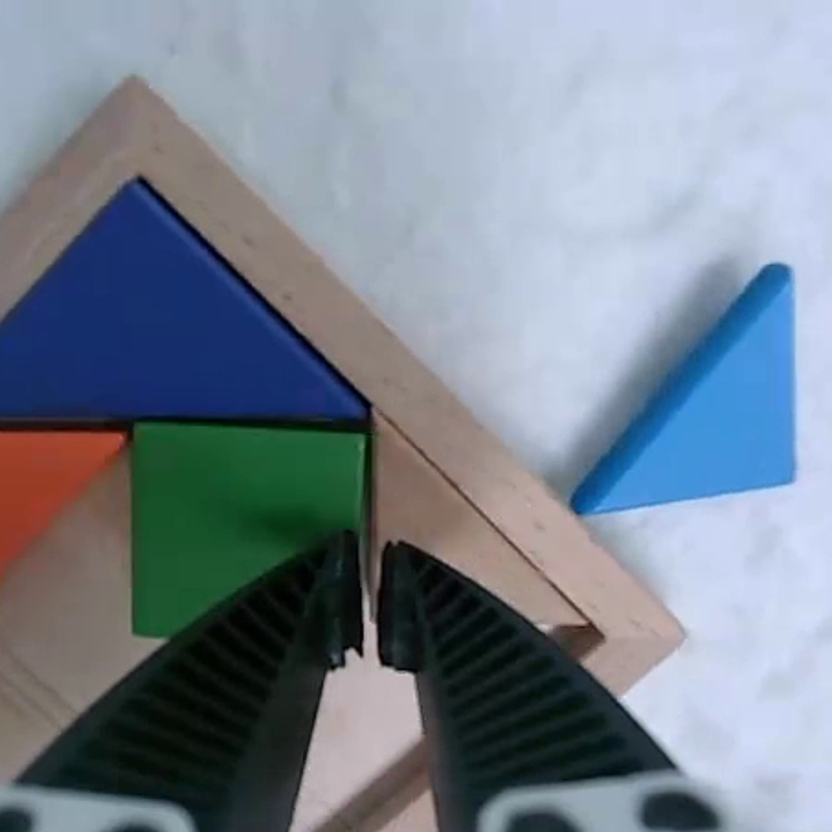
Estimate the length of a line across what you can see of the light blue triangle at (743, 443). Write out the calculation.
True span ≈ 2.6 cm
Endpoints: (667, 375), (789, 483)
Span in pixels = √((789 - 667)² + (483 - 375)²) = 163 px
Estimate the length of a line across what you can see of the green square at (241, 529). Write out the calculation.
True span ≈ 3.6 cm
Endpoints: (133, 529), (364, 529)
Span in pixels = 364 - 133 = 231 px
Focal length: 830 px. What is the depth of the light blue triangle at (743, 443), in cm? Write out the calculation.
Depth = focal length · true span / span in pixels = 830 · 2.6 / 163 = 13.2 cm
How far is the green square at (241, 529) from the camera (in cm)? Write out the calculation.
Depth = focal length · true span / span in pixels = 830 · 3.6 / 231 = 12.9 cm
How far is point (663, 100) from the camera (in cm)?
13.4
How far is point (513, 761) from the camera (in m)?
0.084
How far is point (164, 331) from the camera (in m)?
0.124
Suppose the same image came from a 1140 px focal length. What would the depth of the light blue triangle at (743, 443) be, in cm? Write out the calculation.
Depth = focal length · true span / span in pixels = 1140 · 2.6 / 163 = 18.2 cm
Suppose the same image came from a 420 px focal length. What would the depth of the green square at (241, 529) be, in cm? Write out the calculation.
Depth = focal length · true span / span in pixels = 420 · 3.6 / 231 = 6.5 cm
